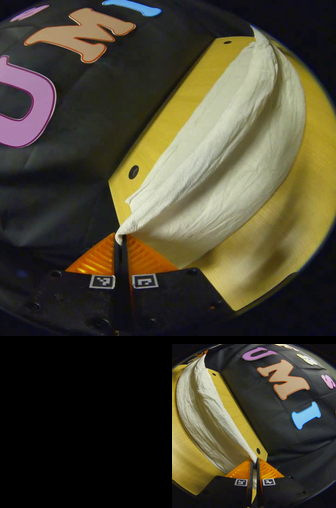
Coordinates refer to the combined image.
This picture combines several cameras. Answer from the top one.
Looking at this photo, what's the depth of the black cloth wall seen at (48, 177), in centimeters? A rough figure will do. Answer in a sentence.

The depth of the black cloth wall seen at (48, 177) is 36 cm.

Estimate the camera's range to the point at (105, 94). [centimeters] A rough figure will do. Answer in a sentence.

Seen from the camera, the point at (105, 94) lies at a depth of 35 cm.

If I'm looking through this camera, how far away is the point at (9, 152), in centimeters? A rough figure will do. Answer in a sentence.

The distance from the camera to the point at (9, 152) is 24 cm.

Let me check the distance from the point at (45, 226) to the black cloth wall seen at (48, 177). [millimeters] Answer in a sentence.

The estimated distance from the black cloth wall seen at (48, 177) to the point at (45, 226) is 236 mm.

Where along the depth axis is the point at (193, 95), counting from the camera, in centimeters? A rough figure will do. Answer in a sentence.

The z-distance from the camera to the point at (193, 95) is 42 cm.

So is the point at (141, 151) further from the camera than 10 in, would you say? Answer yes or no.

Yes.

